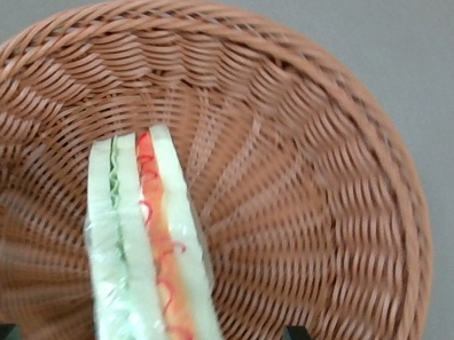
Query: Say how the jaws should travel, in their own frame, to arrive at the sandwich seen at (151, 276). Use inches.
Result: Left 0.1 inches / up 0.4 inches / forward 1.2 inches.
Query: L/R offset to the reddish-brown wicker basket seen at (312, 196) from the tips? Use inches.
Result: Right 3.5 inches.
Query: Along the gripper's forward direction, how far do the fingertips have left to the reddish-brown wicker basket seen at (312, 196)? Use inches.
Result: ~4.6 inches.
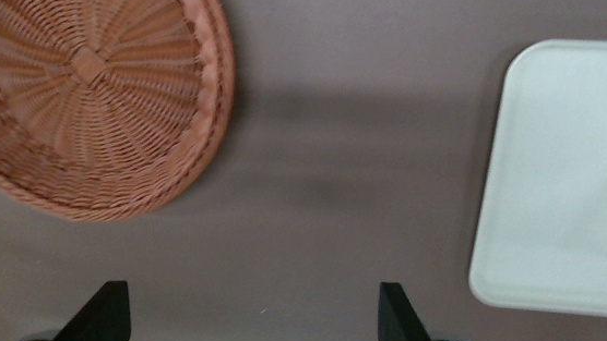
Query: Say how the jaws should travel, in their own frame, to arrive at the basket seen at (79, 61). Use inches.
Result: Left 7.4 inches / up 3.9 inches / forward 10.3 inches.
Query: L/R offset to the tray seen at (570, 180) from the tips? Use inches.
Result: Right 11.0 inches.
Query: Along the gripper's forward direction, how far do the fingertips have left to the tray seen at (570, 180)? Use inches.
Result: ~9.1 inches.
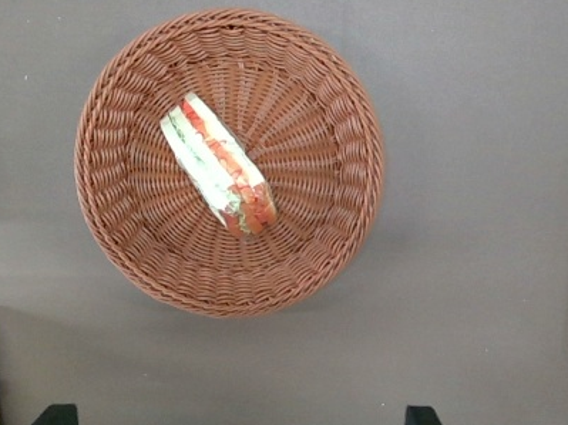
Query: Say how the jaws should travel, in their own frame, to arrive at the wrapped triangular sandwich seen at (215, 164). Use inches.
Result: Left 1.9 inches / up 2.5 inches / forward 12.9 inches.
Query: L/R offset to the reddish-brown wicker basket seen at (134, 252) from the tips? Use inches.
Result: Left 5.5 inches.
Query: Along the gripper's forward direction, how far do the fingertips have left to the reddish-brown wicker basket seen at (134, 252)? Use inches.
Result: ~15.6 inches.
